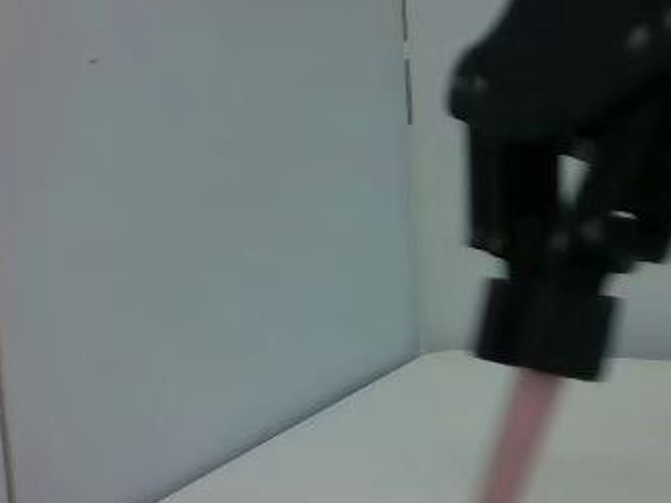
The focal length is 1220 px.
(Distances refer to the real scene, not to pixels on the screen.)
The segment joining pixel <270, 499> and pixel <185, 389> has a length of 0.07 m.
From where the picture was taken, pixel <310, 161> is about 0.69 m away.
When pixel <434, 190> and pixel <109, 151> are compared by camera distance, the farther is pixel <434, 190>.
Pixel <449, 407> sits 0.70 m from the camera.
